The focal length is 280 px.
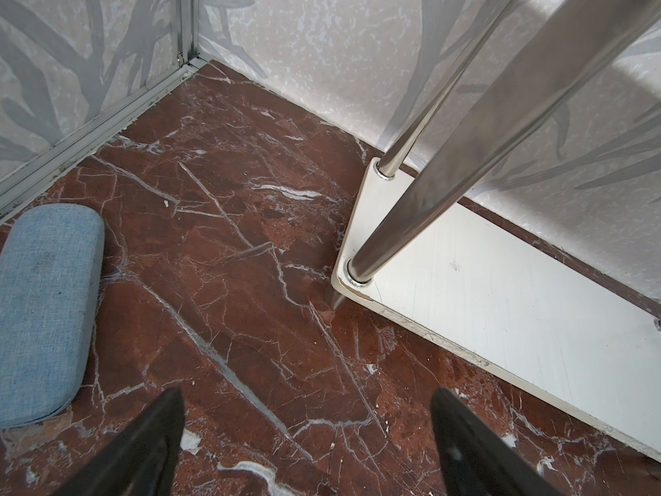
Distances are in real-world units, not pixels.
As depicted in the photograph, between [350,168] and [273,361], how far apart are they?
1.007 feet

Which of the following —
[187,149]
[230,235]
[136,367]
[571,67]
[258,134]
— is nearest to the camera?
[571,67]

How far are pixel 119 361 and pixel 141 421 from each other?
0.191 meters

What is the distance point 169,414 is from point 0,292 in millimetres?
205

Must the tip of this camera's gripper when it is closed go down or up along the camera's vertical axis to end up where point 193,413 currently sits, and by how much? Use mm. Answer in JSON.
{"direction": "down", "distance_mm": 76}

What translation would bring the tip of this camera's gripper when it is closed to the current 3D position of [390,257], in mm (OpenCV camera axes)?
(56, -43, 136)

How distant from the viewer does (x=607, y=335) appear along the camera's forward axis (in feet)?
1.241

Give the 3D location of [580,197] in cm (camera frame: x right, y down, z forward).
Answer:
(45.2, -8.6, 54.1)

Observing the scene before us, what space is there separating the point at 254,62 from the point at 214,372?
0.487 m

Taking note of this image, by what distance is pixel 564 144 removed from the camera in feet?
1.593

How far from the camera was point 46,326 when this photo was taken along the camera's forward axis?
180 millimetres

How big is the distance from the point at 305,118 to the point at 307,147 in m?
0.068

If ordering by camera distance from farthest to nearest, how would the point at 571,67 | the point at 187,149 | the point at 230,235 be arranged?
the point at 187,149 > the point at 230,235 > the point at 571,67

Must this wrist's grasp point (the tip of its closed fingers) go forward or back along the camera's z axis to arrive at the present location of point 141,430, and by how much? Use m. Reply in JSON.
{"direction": "back", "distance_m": 0.023}

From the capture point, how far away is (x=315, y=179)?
0.412 m

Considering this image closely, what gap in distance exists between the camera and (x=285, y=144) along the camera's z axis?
0.425m

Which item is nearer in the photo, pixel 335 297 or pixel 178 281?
pixel 178 281

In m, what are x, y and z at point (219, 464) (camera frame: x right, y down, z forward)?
(-0.087, 0.157, 0.211)

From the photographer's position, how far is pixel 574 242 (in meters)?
0.603

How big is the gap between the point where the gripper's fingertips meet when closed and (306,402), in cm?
18.5

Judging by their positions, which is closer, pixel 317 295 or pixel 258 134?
pixel 317 295

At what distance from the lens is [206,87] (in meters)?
0.421

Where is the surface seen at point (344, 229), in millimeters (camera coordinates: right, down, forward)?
(17, -24, 384)

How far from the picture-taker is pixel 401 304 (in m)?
0.275

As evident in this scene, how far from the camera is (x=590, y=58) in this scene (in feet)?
0.372

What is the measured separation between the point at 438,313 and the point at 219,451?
0.742 ft

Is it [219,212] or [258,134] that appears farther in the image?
[258,134]
